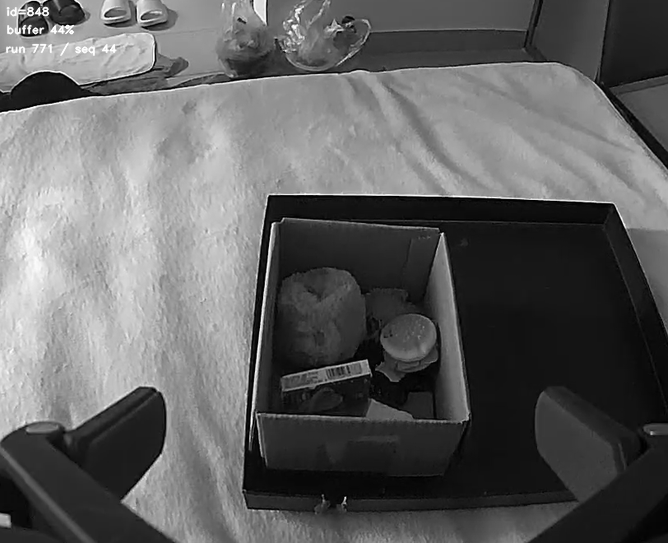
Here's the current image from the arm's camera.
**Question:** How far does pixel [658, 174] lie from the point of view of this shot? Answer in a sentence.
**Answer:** It's roughly 27.8 inches from the lens.

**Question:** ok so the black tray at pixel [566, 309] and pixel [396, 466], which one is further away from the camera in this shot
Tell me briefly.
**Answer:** Probably the black tray at pixel [566, 309].

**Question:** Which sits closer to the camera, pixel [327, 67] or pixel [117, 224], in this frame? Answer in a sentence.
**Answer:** Pixel [117, 224] sits closer.

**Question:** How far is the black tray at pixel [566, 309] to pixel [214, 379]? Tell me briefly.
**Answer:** 13.1 inches

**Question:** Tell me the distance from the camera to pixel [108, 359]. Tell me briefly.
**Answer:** About 20.0 inches.

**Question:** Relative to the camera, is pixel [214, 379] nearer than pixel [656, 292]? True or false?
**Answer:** True.

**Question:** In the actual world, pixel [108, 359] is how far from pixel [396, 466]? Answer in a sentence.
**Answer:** They're about 10.4 inches apart.

